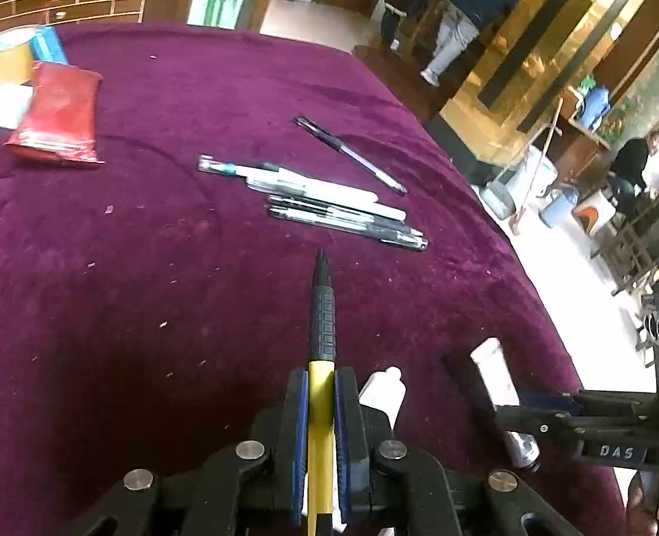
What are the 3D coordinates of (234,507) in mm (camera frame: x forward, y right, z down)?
(59, -19, 47)

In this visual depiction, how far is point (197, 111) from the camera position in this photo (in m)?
0.33

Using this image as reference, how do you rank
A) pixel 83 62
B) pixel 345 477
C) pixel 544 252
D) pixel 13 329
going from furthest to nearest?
pixel 544 252 → pixel 83 62 → pixel 13 329 → pixel 345 477

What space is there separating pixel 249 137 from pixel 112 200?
15.1cm

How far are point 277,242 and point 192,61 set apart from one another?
12.29 inches

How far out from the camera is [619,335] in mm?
2087

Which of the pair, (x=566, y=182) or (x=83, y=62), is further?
(x=566, y=182)

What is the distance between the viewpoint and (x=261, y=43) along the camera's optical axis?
49.2cm

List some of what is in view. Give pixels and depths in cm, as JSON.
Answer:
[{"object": "white tube", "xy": [383, 390], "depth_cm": 20.9}, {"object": "purple tablecloth", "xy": [92, 289], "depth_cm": 18.9}, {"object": "single pen", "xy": [351, 154], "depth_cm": 37.5}]

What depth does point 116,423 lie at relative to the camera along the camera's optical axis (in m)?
0.15

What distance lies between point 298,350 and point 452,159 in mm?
2131

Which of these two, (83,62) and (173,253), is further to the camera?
(83,62)

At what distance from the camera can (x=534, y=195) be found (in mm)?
2179

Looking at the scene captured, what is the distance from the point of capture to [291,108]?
1.299 ft

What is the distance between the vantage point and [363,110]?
0.46m

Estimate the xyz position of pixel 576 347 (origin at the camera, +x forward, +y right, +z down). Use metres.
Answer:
(1.714, 1.448, 0.436)

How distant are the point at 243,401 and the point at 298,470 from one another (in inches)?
5.03

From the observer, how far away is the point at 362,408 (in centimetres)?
9.6
